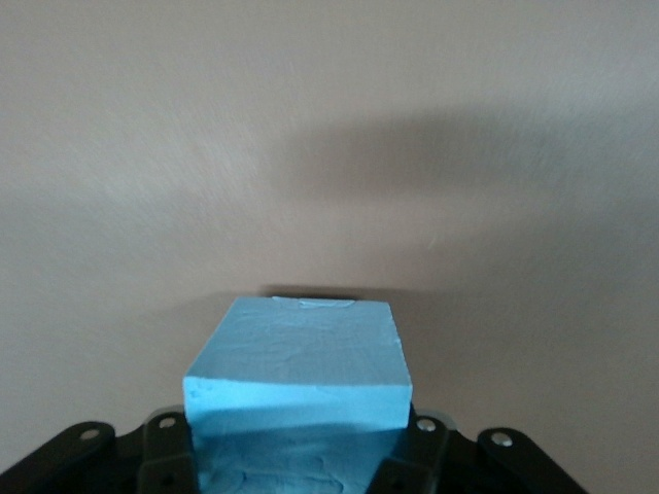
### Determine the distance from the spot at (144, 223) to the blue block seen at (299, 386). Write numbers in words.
ten centimetres

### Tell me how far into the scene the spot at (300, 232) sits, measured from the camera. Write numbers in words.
sixteen centimetres

